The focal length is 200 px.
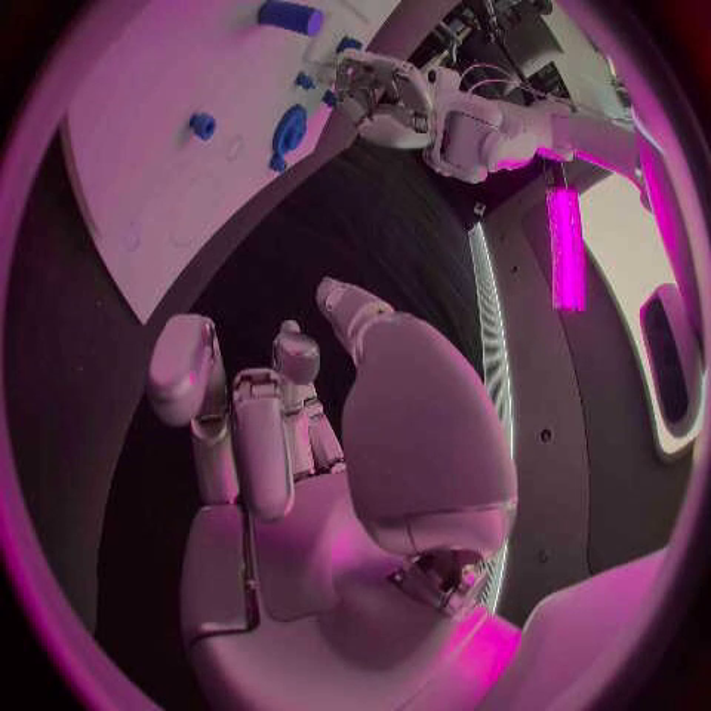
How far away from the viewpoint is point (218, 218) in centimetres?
18.8

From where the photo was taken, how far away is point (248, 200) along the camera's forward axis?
0.799 ft

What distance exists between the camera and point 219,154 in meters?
0.123

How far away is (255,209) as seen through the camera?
0.287m

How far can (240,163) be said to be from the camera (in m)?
0.161

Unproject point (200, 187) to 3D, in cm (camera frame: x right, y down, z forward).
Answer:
(-13.7, -12.3, 12.6)

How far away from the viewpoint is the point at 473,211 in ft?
7.410

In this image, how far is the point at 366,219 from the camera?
0.945m

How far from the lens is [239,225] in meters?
0.268

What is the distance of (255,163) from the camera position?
188mm
